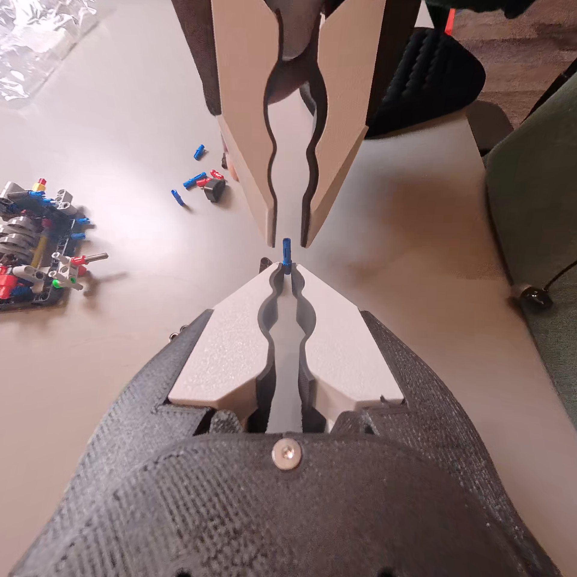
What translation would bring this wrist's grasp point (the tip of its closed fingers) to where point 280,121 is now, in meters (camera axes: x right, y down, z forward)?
(-0.008, -0.162, 0.104)

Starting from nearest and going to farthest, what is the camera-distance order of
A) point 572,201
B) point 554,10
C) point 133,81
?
point 572,201 < point 133,81 < point 554,10

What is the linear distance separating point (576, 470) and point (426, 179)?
224mm

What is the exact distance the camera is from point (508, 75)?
1398mm

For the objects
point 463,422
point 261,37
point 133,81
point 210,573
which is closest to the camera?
point 210,573

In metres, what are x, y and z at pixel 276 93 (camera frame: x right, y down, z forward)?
(-0.007, -0.111, 0.138)

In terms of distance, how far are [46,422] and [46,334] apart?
6.2cm

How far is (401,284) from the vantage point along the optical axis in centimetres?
18.6

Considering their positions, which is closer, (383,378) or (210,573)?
(210,573)

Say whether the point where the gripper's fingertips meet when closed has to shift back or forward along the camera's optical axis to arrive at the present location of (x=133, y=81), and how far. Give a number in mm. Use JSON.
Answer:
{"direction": "forward", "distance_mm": 139}

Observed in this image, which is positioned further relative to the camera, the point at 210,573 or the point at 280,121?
the point at 280,121

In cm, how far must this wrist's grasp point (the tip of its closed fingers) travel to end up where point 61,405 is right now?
18.0

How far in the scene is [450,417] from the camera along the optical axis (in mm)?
61

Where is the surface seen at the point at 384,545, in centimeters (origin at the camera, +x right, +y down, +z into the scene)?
(1.5, 4.2, 3.9)

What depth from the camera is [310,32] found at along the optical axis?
11.5 cm

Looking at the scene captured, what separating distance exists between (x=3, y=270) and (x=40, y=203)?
0.06 meters

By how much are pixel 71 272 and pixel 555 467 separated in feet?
1.11

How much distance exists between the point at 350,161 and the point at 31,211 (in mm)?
249

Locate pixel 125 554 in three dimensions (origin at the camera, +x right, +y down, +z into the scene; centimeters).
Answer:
(-2.6, 4.2, 3.8)

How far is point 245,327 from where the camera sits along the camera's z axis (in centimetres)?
8.7

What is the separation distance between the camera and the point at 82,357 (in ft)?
0.57

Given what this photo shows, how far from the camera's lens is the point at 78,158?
24.8cm

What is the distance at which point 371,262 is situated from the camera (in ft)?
0.64

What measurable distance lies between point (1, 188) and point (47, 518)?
11.31 inches

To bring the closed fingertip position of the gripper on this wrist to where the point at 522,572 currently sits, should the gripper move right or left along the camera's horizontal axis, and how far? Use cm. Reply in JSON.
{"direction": "right", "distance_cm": 3.6}

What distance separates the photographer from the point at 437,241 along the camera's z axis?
0.20 meters

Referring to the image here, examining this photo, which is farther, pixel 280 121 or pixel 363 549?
pixel 280 121
